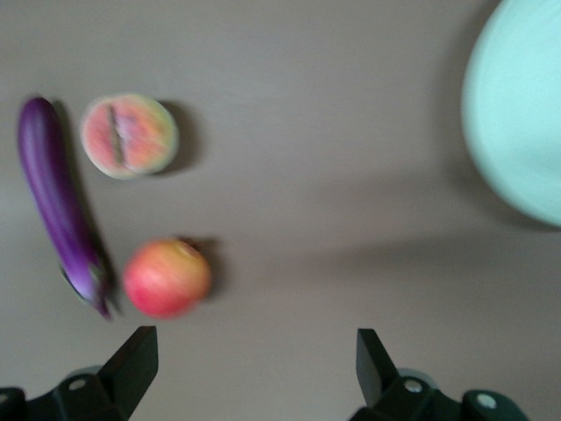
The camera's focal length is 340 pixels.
What's the distance from the claw tips to the peach at (129, 136)? (Unit: millimeters) Format: JSON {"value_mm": 216}
What's the distance from the claw tips to the green plate at (511, 101)? (Unit: millimeters) Format: JSON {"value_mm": 280}
